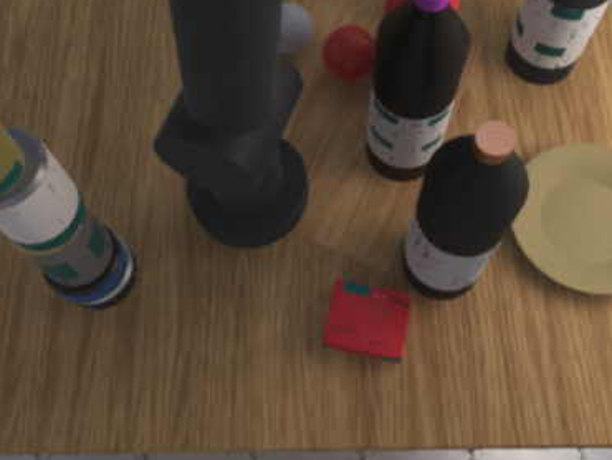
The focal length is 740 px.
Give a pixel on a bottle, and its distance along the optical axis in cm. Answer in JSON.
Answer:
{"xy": [463, 210], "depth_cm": 61.1}

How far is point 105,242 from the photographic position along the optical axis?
0.76 metres

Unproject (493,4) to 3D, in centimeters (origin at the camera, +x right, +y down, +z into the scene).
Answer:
(25.1, -30.2, 97.2)

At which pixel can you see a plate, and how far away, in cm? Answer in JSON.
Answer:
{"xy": [594, 219], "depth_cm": 86.0}

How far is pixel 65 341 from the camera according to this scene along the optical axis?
2.738ft

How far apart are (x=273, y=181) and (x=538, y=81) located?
372 mm

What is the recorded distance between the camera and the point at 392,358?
796mm

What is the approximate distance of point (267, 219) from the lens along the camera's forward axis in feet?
2.75

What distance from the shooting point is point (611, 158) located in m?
0.87

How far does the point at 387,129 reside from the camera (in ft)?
2.56

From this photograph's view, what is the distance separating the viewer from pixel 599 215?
86.1 centimetres

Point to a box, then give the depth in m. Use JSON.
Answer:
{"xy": [368, 321], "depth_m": 0.804}

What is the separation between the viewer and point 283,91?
68.7 cm

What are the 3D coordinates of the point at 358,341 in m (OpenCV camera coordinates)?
(0.055, 0.117, 0.797)
